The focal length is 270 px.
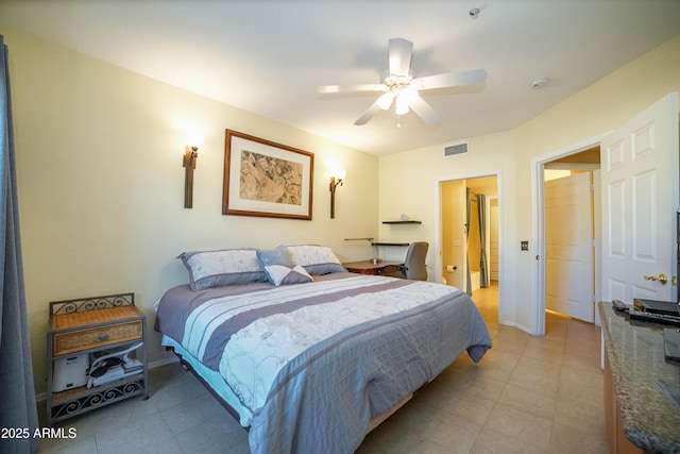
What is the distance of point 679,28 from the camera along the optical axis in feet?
5.83

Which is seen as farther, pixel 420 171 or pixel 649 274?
pixel 420 171

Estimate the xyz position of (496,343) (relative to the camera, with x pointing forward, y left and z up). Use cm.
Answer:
(297, -175, -130)

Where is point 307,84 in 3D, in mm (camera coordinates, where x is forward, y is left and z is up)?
(2514, 306, 1343)

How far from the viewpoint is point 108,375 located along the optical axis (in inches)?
73.0

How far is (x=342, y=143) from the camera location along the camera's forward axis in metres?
4.14

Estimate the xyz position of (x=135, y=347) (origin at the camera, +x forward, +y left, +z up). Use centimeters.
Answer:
(189, 145, -85)

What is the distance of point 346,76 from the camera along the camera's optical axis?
2361 mm

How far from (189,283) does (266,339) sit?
1621mm

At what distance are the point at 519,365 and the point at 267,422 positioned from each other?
2.49m

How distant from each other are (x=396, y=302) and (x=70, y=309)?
8.05 feet

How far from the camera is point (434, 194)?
4.25 meters

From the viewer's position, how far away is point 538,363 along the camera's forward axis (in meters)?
2.51

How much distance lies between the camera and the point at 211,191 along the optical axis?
9.18ft

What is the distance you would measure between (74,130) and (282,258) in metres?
1.93

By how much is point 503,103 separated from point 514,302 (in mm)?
2483

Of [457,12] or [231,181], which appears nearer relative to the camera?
[457,12]

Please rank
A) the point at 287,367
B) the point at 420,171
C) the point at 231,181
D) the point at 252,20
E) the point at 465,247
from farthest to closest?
the point at 465,247 → the point at 420,171 → the point at 231,181 → the point at 252,20 → the point at 287,367

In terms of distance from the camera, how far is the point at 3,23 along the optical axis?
1.81 m

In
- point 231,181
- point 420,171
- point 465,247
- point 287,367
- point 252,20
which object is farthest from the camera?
point 465,247

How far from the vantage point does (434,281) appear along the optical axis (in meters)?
4.25

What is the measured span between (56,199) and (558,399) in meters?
3.99

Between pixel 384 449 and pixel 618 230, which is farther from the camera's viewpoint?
pixel 618 230
